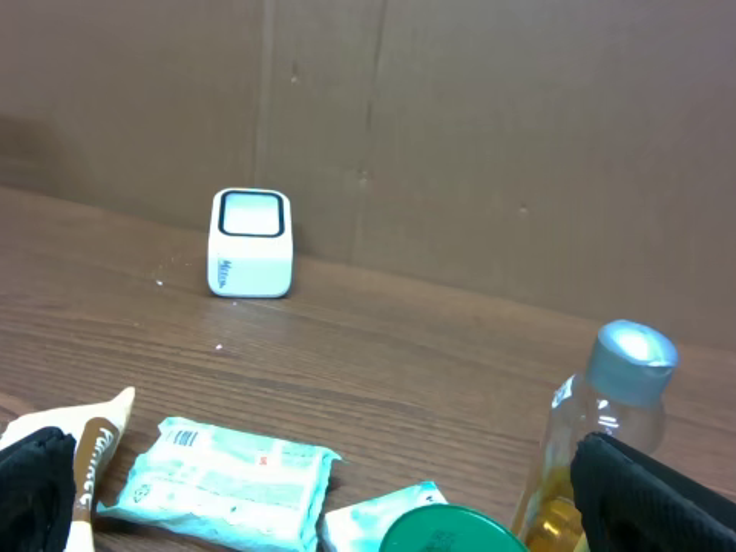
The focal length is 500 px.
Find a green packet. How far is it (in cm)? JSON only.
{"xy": [226, 485], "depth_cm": 28.5}
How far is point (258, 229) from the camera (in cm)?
55.1
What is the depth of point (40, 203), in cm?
74.6
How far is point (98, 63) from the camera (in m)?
0.68
